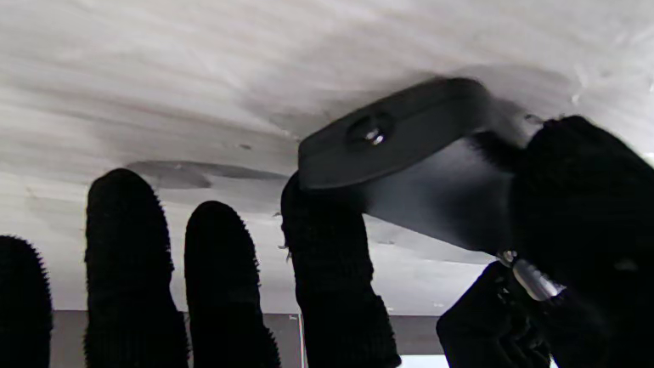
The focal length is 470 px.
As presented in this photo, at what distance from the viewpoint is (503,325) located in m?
0.191

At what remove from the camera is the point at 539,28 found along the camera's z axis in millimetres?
71

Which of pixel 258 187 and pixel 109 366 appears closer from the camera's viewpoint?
pixel 109 366

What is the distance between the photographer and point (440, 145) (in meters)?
0.076

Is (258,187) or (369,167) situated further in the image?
(258,187)

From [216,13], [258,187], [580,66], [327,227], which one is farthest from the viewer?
[258,187]

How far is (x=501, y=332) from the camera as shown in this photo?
19.0 centimetres

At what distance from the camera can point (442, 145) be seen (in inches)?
3.00

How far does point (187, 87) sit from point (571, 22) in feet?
0.192

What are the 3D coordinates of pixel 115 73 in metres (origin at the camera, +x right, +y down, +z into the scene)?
(-0.034, -0.018, 0.071)

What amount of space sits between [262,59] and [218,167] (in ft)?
0.135

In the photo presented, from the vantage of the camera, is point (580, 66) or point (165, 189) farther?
point (165, 189)

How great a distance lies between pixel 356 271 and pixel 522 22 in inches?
2.27

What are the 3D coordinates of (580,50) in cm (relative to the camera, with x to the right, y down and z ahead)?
(3.9, -2.1, 7.8)

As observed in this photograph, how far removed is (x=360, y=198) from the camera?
0.091 m

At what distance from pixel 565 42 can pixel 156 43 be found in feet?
0.200

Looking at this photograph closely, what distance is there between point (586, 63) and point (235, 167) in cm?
7.0

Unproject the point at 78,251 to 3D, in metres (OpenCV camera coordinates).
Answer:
(-0.102, 0.027, 0.179)

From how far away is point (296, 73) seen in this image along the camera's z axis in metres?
0.076

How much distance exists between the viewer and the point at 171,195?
0.413ft

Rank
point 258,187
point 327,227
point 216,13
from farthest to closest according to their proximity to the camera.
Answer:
point 258,187 > point 327,227 > point 216,13

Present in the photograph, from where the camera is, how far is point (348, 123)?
0.282 ft
